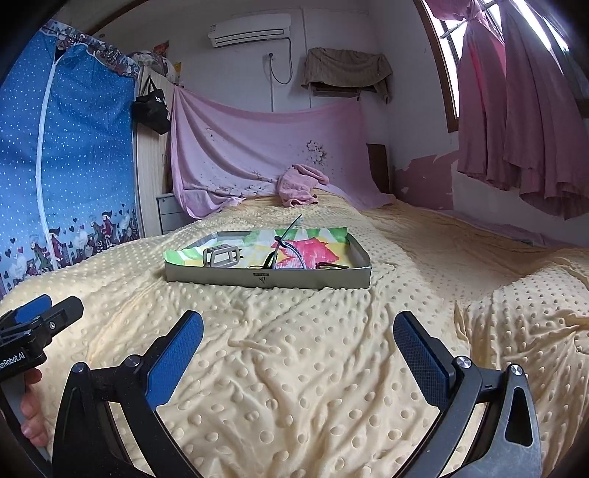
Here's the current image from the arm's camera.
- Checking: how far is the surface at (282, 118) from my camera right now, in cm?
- It's 170.3 centimeters away.
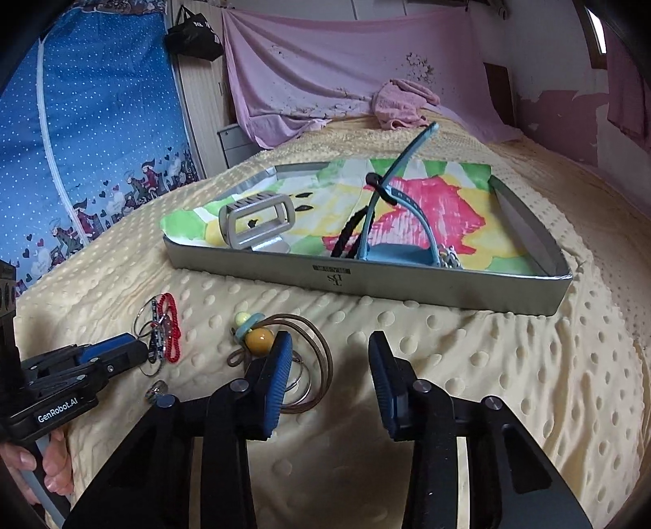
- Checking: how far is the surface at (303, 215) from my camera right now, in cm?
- It's 27.2 centimeters away.
